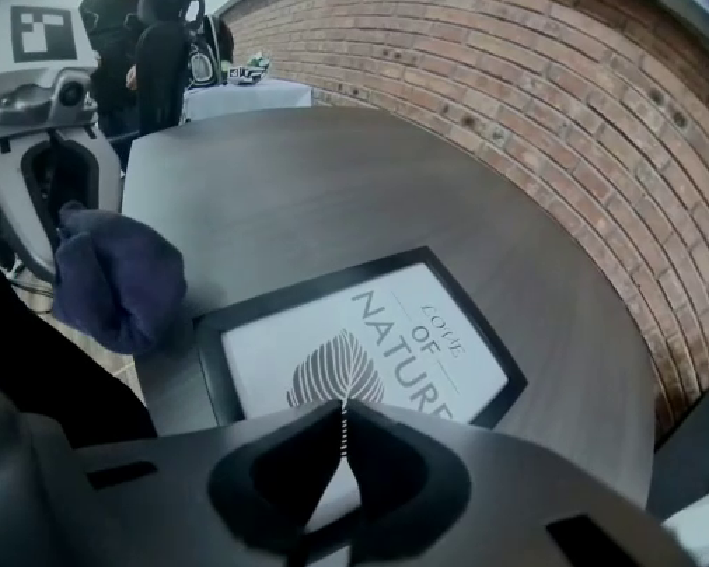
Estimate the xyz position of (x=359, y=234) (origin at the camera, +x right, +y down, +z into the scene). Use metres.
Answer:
(0.005, -0.050, 0.214)

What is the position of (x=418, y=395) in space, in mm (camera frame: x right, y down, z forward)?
(43, 74, 127)

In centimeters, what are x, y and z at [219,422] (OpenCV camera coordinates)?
(-7.8, 8.0, 9.4)

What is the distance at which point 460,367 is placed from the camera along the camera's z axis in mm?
145

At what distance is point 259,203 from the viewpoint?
0.213m

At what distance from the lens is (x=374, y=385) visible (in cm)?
12.6

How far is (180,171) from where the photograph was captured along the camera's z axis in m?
0.229

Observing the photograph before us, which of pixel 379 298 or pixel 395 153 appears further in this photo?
pixel 395 153

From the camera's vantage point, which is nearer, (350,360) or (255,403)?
(255,403)

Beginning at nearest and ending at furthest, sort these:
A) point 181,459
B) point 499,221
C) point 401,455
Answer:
point 181,459 → point 401,455 → point 499,221

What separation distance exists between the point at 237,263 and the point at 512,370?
25.0 cm

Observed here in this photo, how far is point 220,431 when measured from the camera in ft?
0.191

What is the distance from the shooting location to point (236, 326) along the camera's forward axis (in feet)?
0.416

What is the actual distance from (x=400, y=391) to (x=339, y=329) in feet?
0.190

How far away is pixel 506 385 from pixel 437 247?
15.7 centimetres

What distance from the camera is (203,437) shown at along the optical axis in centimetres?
5.2

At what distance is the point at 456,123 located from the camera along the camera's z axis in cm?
54.0

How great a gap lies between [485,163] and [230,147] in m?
0.653

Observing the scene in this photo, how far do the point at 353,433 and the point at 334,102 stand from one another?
1173 millimetres

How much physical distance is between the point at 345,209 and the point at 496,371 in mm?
219

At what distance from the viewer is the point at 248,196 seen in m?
0.217

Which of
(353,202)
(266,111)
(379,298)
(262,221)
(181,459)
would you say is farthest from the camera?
(266,111)

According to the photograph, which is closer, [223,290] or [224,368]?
[224,368]
